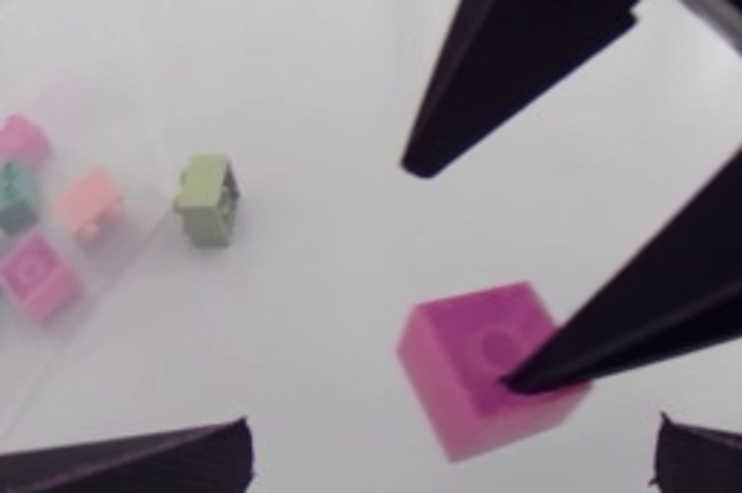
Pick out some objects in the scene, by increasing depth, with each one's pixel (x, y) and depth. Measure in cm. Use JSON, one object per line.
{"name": "pink toy block", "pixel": [456, 353], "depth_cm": 13.7}
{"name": "pink toy block", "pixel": [93, 202], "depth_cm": 25.0}
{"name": "teal toy block", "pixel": [207, 202], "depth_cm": 27.5}

